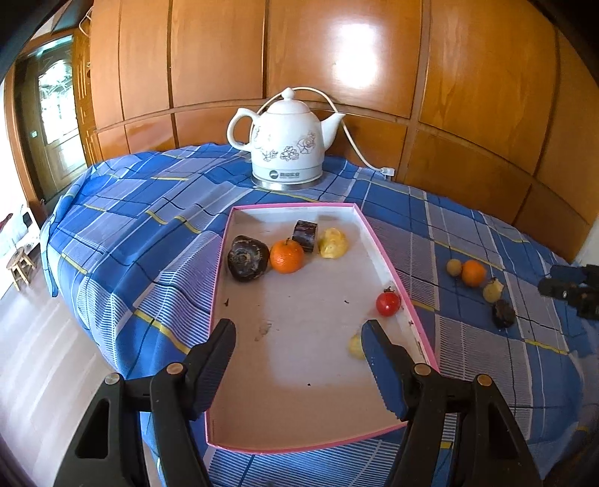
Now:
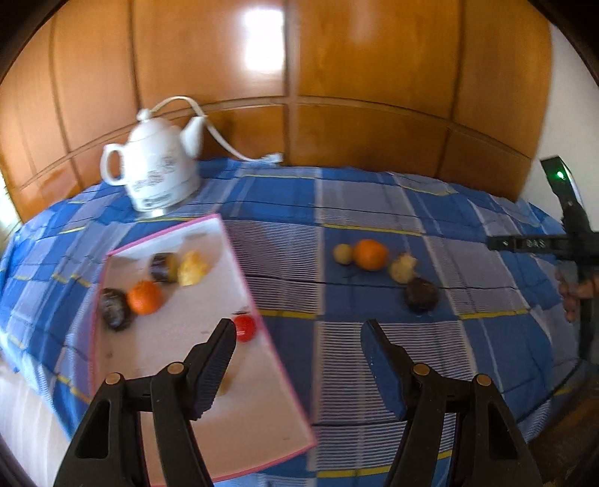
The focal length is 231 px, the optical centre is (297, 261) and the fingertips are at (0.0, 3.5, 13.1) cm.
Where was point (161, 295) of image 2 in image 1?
[302, 259]
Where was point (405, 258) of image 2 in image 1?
[496, 282]
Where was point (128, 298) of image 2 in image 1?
[271, 252]
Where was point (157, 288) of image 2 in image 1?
[301, 251]
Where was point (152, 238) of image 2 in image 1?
[284, 206]
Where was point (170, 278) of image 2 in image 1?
[313, 247]
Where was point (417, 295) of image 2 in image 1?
[503, 314]
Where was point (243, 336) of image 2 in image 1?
[387, 310]
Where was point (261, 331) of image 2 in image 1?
[404, 310]
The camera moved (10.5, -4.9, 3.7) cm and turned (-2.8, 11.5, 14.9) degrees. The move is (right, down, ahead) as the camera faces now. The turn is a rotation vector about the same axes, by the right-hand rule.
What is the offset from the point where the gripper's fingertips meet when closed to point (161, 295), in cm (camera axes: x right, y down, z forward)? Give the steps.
In image 1: (302, 259)
Lens distortion: too large to triangulate
Depth ≈ 22.9 cm
Right of the camera ≈ -15.5 cm
Down from the camera ≈ 3.9 cm
From the fingertips = (right, down, depth) - fingertips = (-15.5, 3.9, 22.9) - (0.0, 3.5, 13.1) = (-15.5, 0.4, 9.8) cm
Between the fingers? no
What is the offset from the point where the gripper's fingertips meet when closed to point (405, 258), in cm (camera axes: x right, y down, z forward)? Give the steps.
In image 1: (496, 282)
Lens distortion: too large to triangulate
Depth ≈ 25.9 cm
Right of the camera ≈ 13.1 cm
Down from the camera ≈ -0.4 cm
From the fingertips = (right, down, depth) - fingertips = (13.1, -0.4, 25.9) - (0.0, 3.5, 13.1) = (13.1, -3.9, 12.8) cm
Between the fingers? no
